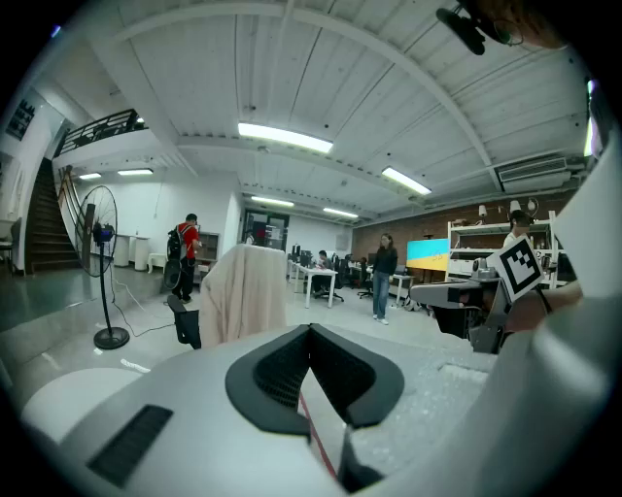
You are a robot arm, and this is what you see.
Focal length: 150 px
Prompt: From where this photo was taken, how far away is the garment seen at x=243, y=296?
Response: About 61.1 cm.

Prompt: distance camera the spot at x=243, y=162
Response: It's roughly 281.4 cm from the lens.

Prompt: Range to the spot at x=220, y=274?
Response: It's 58.1 cm away.

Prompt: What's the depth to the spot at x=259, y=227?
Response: 488.3 cm.

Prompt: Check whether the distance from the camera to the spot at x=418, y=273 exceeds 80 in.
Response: yes

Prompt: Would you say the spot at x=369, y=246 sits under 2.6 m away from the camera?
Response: no

